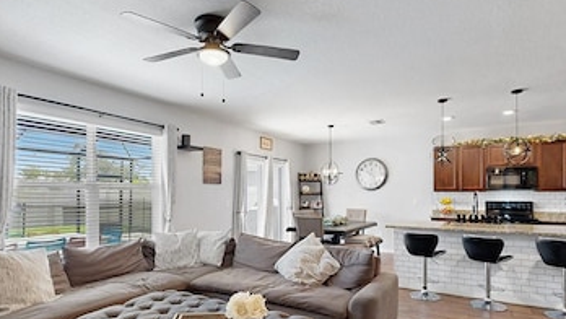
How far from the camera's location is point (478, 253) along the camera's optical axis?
12.2ft

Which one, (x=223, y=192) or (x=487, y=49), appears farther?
(x=223, y=192)

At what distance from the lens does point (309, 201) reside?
8.39 m

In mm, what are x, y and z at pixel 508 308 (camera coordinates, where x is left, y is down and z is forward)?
(-2501, 1669, 3766)

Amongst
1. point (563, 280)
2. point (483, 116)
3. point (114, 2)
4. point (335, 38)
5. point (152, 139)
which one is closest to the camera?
point (114, 2)

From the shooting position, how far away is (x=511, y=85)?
4.07 meters

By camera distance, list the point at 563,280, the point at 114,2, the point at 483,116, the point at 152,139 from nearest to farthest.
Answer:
the point at 114,2 < the point at 563,280 < the point at 152,139 < the point at 483,116

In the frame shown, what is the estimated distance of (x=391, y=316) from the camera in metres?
3.04

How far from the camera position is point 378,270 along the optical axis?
324 centimetres

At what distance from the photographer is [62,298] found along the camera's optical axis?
106 inches

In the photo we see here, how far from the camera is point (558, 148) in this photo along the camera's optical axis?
584 cm

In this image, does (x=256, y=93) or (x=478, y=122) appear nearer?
(x=256, y=93)

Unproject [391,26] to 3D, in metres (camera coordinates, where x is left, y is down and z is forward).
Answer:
(-0.79, -0.95, 2.68)

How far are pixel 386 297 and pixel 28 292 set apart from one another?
2.83 meters

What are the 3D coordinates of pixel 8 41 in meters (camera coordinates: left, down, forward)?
(2.18, -0.92, 2.88)

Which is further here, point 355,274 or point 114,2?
point 355,274

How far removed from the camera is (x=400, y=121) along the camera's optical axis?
19.5 ft

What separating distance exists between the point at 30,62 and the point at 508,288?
5.54 m

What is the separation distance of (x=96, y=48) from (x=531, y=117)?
6.24m

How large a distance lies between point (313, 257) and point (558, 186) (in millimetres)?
4940

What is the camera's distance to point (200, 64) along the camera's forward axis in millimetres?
3430

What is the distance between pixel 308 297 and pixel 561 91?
3951 millimetres

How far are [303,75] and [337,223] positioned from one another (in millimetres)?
3130
